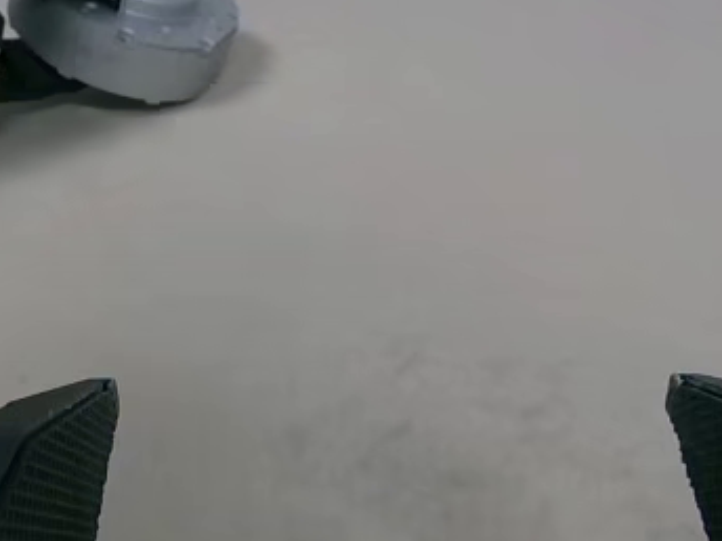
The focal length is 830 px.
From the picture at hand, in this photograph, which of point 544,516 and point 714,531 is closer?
point 714,531

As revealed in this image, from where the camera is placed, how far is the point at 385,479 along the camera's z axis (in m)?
0.18

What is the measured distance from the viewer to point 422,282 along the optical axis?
0.778ft

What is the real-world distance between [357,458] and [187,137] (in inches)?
6.42

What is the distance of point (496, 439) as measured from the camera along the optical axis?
0.19m

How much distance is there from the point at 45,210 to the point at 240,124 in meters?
0.08

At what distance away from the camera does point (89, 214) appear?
263 mm

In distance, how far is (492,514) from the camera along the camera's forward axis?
0.572 ft

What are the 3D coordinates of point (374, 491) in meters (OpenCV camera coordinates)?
(0.003, 0.049, 0.179)

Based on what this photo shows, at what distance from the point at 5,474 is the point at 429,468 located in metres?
0.13

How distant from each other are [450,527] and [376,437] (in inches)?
1.14

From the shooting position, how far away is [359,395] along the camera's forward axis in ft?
0.66

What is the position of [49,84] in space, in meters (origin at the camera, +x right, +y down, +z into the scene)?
(-0.118, -0.070, 0.307)

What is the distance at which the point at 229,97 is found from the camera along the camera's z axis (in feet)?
1.08

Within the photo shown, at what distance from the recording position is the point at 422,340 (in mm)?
218

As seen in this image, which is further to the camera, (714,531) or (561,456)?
(561,456)

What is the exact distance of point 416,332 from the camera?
0.22 m

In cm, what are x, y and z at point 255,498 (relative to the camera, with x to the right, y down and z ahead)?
(-2.3, 5.0, 17.6)

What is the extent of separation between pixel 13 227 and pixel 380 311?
122 millimetres

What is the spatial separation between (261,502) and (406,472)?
33mm
